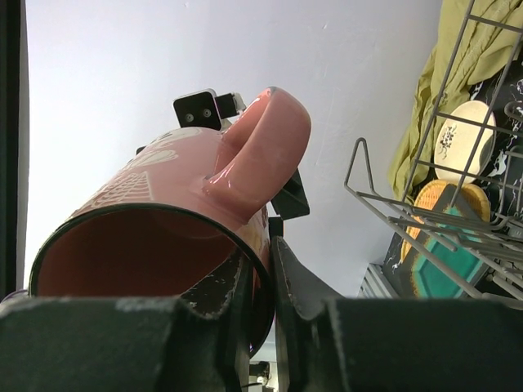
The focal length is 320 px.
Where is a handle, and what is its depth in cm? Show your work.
Pixel: (260, 147)
Endpoints: (218, 203), (300, 102)
Size in the image = sqrt((300 - 218)^2 + (203 - 102)^2) = 130 px
True size ≈ 4.8 cm
Distance from the camera = focal length * true size / size in the image = 320 * 4.8 / 130 = 11.8 cm
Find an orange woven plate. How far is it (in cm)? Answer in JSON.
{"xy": [433, 200], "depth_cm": 59.7}
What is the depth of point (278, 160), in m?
0.116
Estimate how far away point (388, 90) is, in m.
0.738
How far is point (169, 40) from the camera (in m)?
0.702
